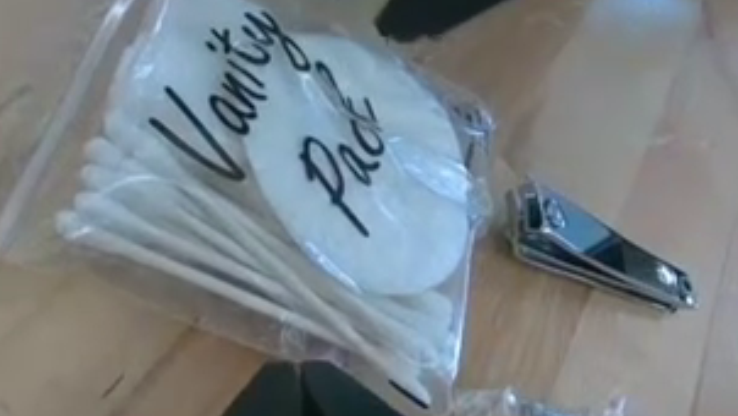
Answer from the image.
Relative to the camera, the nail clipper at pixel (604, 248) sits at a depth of 23.0 cm.
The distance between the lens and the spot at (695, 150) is 30.9 cm.
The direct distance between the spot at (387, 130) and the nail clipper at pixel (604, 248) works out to 9.1 cm.
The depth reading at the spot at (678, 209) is 28.0 cm.
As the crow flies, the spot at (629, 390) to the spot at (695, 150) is 12.2 cm.
